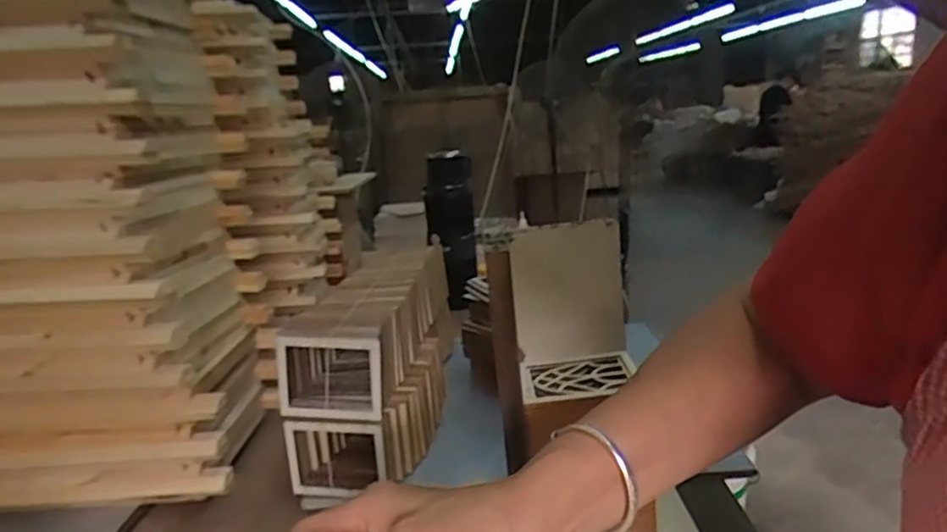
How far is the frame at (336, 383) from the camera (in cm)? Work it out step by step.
Edges: (278, 379), (382, 379)
Physical size ≈ 8.9 cm
Size in pixels = 382 − 278 = 104 px
Focal length ≈ 640 px
Distance = focal length × physical size ÷ size in pixels = 640 × 8.9 ÷ 104 = 54.8 cm
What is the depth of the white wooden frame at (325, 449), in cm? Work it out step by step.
Edges: (287, 459), (386, 459)
Physical size ≈ 8.7 cm
Size in pixels = 386 − 287 = 99 px
Distance = focal length × physical size ÷ size in pixels = 640 × 8.7 ÷ 99 = 56.2 cm
